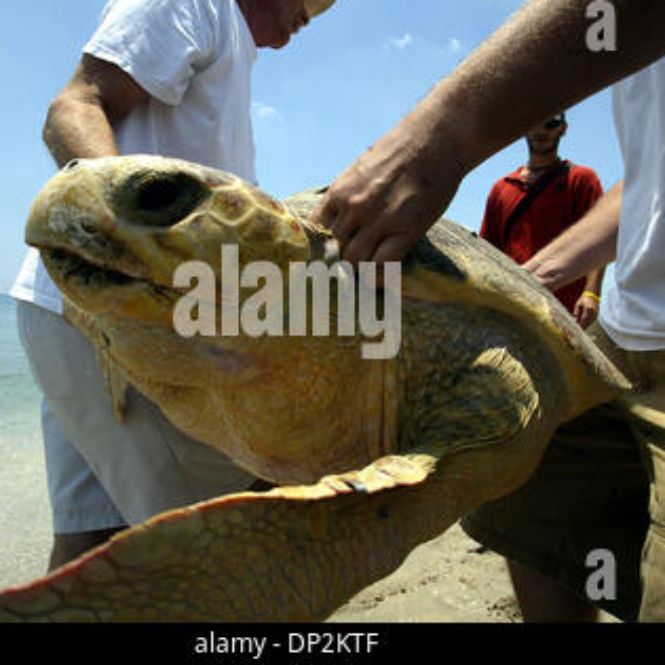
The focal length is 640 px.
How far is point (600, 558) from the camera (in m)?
1.012
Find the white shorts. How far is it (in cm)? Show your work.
Pixel: (108, 446)
Endpoints: (17, 302), (174, 507)
Size in the image = √((174 - 17)² + (507 - 302)²) = 258 px
Physical size ≈ 48.7 cm
Depth = focal length · physical size / size in the image = 640 · 48.7 / 258 = 120.8 cm
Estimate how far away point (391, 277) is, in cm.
72.6
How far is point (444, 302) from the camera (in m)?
0.792
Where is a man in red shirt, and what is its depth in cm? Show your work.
Pixel: (545, 212)
Endpoints: (530, 131), (583, 326)
Size in the image = √((583 - 530)² + (326 - 131)²) = 202 px
Physical size ≈ 69.6 cm
Depth = focal length · physical size / size in the image = 640 · 69.6 / 202 = 220.5 cm
